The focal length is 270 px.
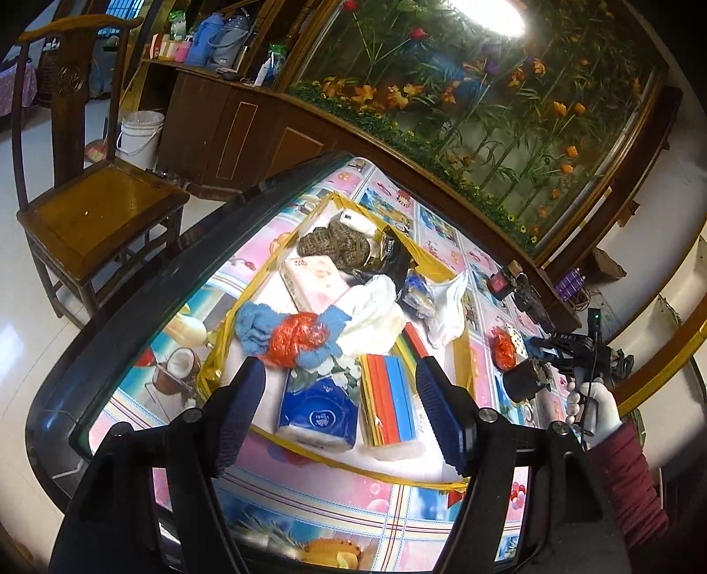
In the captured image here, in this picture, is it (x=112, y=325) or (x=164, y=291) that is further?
(x=164, y=291)

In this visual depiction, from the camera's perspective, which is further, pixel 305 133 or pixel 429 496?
pixel 305 133

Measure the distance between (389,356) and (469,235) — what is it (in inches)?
26.91

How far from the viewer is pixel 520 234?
1.345 m

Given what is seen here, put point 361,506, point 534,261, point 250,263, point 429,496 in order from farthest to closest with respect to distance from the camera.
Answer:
point 534,261 > point 250,263 > point 429,496 > point 361,506

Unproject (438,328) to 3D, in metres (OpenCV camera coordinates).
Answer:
(0.117, 0.045, 0.307)

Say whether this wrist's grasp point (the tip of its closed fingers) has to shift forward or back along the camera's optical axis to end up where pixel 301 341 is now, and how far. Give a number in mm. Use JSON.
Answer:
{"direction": "forward", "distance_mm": 45}

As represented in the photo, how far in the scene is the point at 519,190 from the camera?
1249mm

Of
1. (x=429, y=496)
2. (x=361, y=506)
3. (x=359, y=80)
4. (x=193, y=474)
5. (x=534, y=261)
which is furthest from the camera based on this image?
(x=534, y=261)

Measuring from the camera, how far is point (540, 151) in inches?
41.92

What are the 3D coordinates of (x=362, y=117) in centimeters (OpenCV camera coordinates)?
(11.3, -88.3, 119.3)

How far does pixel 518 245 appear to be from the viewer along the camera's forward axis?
1.367 meters

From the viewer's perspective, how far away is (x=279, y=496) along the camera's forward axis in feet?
0.458

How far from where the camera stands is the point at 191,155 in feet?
4.082

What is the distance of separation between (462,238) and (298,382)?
689mm

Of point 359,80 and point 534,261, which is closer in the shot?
point 359,80

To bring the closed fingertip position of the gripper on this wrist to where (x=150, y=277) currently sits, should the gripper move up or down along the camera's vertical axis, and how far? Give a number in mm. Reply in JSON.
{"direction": "up", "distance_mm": 46}

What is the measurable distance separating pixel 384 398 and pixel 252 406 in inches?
5.49

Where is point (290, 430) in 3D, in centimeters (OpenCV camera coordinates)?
(-3.2, 8.9, 15.5)

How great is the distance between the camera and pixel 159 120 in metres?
1.171

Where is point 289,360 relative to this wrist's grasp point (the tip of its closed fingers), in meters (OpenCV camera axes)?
(-0.033, 0.012, 0.042)

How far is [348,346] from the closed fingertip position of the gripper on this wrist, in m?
0.099

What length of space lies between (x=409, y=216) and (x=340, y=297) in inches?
16.82

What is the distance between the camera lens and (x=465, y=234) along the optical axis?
0.764 meters

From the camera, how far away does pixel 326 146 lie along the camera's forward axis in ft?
4.197

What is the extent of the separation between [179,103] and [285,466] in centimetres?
171.6

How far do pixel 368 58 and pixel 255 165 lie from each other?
0.879m
